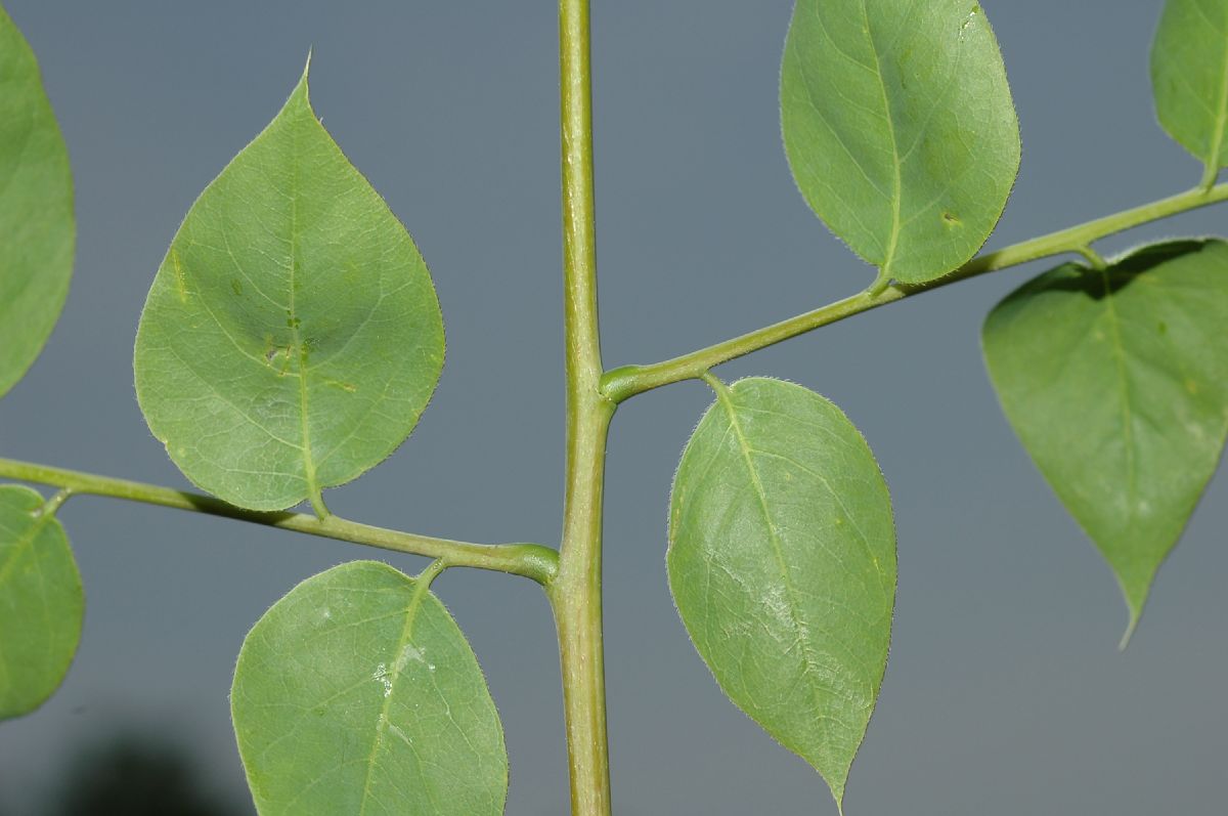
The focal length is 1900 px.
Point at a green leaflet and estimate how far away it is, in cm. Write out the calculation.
Position in the image: (287, 325)
Opposite edges: (264, 509), (305, 74)
Apparent size = √((305 − 264)² + (509 − 74)²) = 437 px
True size ≈ 5.1 cm
Depth = focal length × true size / apparent size = 1900 × 5.1 / 437 = 22.2 cm
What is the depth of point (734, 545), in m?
0.223
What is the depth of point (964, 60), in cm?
22.2
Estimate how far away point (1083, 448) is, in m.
0.247
